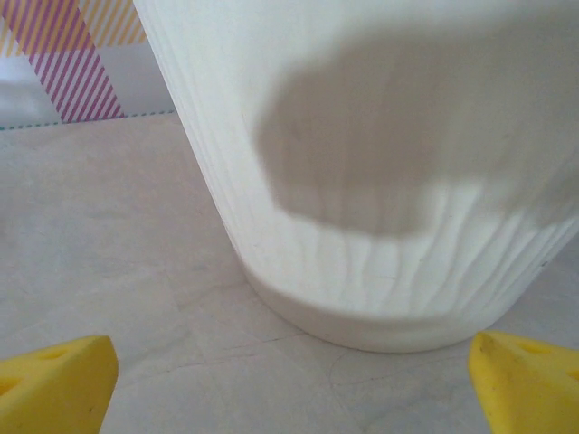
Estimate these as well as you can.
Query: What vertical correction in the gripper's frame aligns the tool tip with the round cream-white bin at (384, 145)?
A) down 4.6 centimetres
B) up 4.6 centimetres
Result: B
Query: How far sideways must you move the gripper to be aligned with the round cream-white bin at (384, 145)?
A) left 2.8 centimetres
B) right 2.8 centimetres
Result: B
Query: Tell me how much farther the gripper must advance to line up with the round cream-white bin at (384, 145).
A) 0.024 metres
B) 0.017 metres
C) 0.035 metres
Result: C
